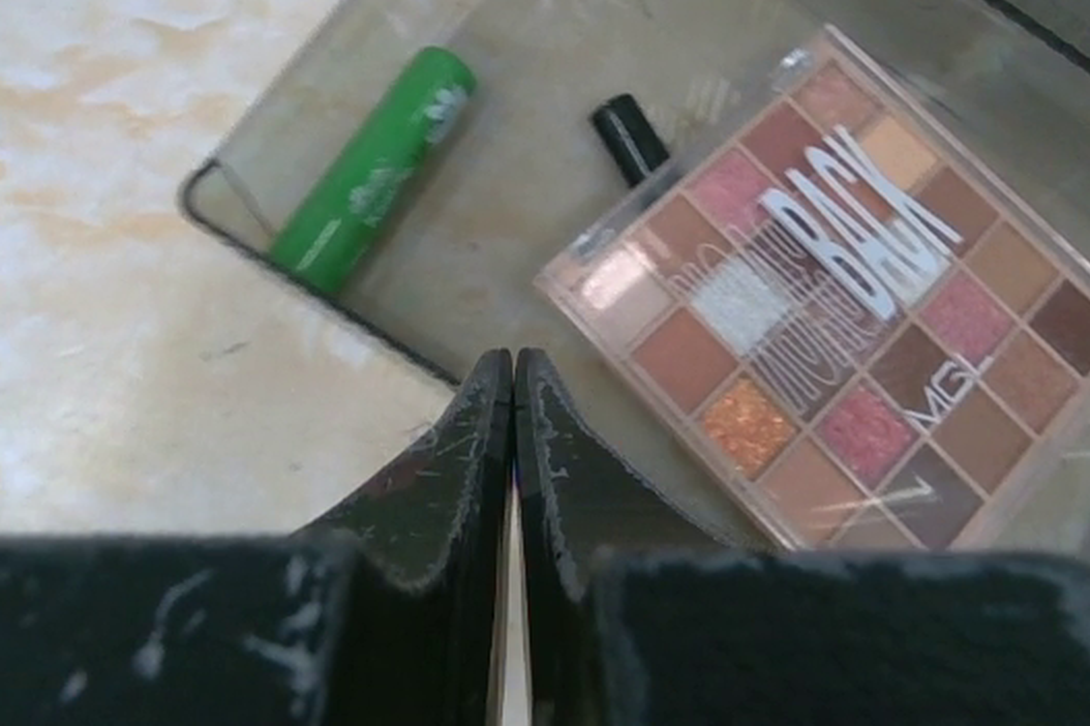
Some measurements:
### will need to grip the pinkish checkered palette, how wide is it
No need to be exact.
roughly 10cm

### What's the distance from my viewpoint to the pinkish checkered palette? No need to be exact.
roughly 20cm

